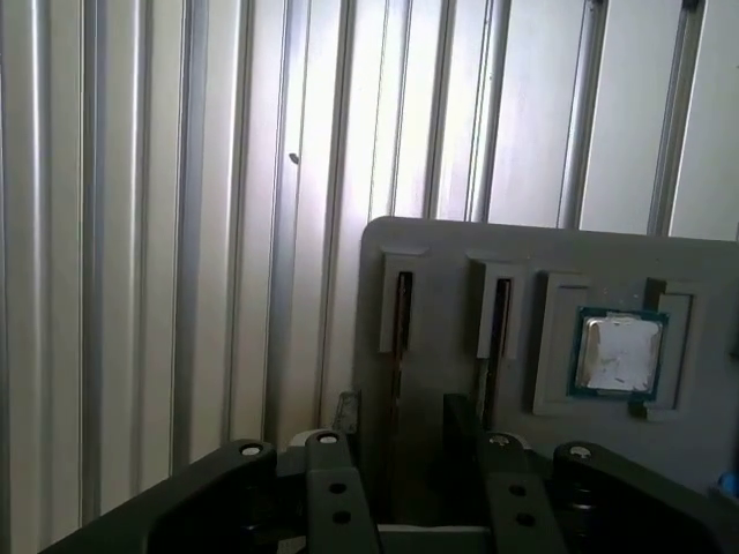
Checking: how far is the small square silver chip at [621, 352] from my camera right now? Round it. -> About 18 cm.
Has the spot at [286, 241] got more than 8 cm of space between it and the camera? -> Yep.
For the log: distance between the flat grey holder at [463, 248] and the spot at [717, 455]? Round it. -> About 14 cm.
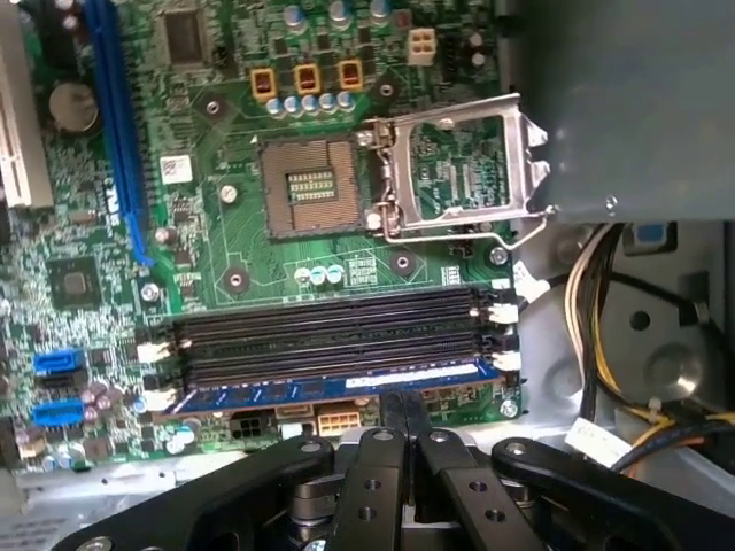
Checking: how far is the spot at [39, 444] from my camera right now? Round it. -> About 21 cm.
Has the ram at [334, 387] got more than 10 cm of space between it and the camera? -> Yep.
For the log: distance between the ram at [334, 387] and the spot at [588, 505]? Round it. -> About 11 cm.
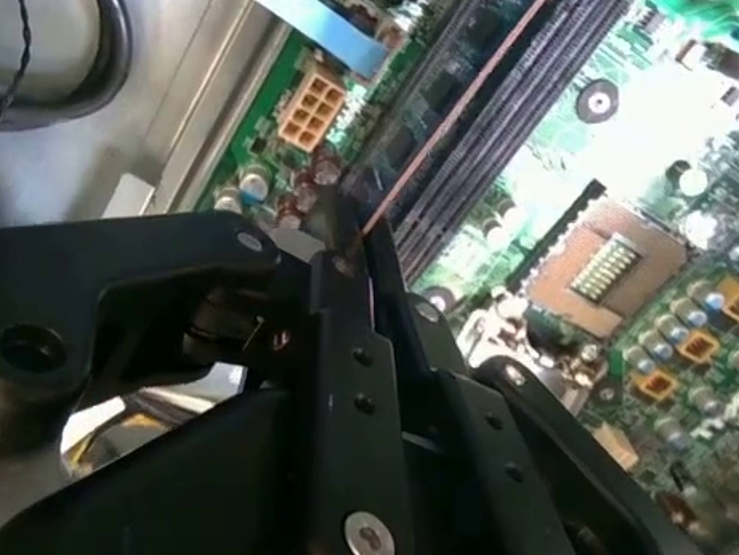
Checking: how far is the spot at [436, 215] from my camera right now? Round it. -> About 18 cm.
Has the spot at [691, 329] got more than 50 cm of space between it and the camera? -> Nope.
For the log: distance between the spot at [124, 510] and the spot at [196, 98]? Round it. -> About 14 cm.
